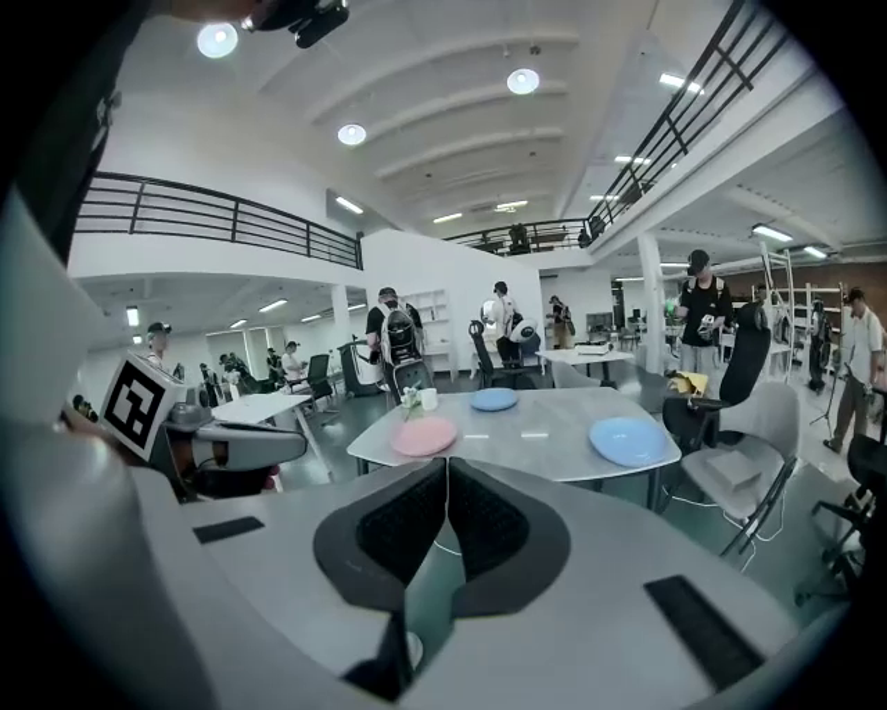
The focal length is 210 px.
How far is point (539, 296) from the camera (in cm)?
390.2
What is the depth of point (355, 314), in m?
5.980
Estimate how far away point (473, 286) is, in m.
4.154
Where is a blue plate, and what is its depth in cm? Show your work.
Pixel: (496, 398)
Endpoints: (471, 400), (516, 400)
Span in the image = 516 - 471 = 45 px
True span ≈ 22.3 cm
Depth = focal length · true span / span in the image = 210 · 22.3 / 45 = 104.1 cm
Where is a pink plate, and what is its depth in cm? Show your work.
Pixel: (430, 434)
Endpoints: (391, 443), (456, 430)
Span in the image = √((456 - 391)² + (443 - 430)²) = 66 px
True span ≈ 26.1 cm
Depth = focal length · true span / span in the image = 210 · 26.1 / 66 = 83.0 cm
